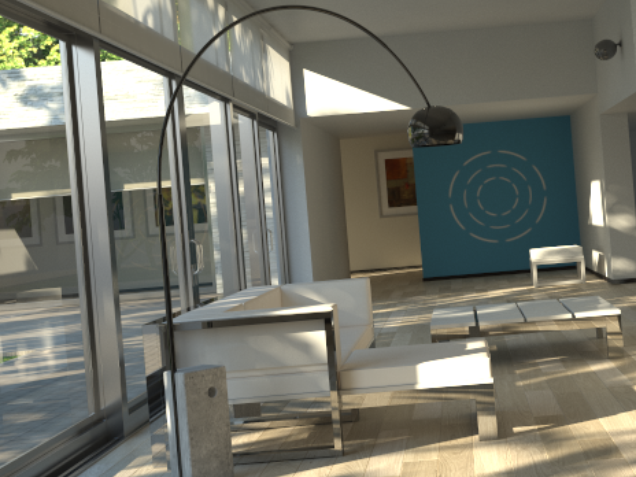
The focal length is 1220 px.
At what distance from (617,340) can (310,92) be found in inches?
278

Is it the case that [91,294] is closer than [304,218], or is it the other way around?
[91,294]

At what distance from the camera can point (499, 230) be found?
17181 mm

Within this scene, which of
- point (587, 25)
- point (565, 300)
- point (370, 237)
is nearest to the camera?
point (565, 300)

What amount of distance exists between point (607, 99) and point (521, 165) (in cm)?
437

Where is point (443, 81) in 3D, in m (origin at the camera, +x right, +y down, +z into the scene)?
(1.43, -1.80, 13.80)

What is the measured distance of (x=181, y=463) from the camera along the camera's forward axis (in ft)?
16.7

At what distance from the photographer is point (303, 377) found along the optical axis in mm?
5508

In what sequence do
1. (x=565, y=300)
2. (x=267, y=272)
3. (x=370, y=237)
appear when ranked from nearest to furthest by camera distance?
(x=565, y=300)
(x=267, y=272)
(x=370, y=237)

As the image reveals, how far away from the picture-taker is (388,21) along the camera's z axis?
12766 mm

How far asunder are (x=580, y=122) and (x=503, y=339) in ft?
23.4

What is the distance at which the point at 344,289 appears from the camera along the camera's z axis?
747 cm

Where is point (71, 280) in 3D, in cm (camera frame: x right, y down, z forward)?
(-120, 20, 620)

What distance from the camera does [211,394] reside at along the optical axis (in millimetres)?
5149

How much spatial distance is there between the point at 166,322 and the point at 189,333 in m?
0.12

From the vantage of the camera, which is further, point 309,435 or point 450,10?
point 450,10

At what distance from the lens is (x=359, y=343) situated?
672 cm

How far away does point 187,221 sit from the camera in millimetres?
8227

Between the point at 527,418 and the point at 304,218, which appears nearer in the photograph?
the point at 527,418

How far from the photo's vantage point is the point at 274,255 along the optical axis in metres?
13.4

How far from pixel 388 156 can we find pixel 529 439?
16.0 m

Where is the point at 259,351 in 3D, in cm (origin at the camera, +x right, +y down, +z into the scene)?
(-25, 50, 552)

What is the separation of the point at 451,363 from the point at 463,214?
11.9 metres
